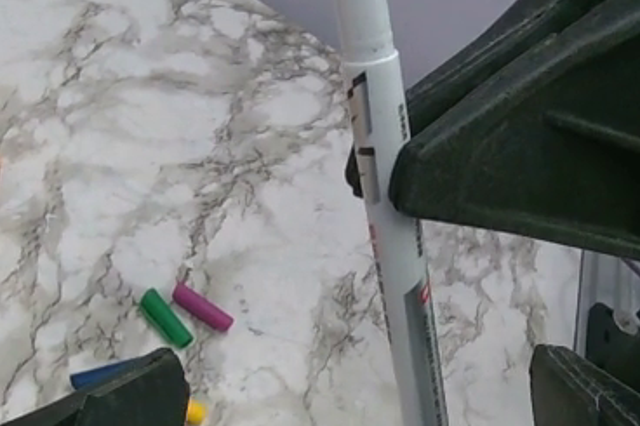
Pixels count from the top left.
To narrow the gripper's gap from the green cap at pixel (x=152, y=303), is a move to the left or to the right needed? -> left
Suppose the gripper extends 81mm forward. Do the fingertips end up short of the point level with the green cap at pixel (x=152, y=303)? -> yep
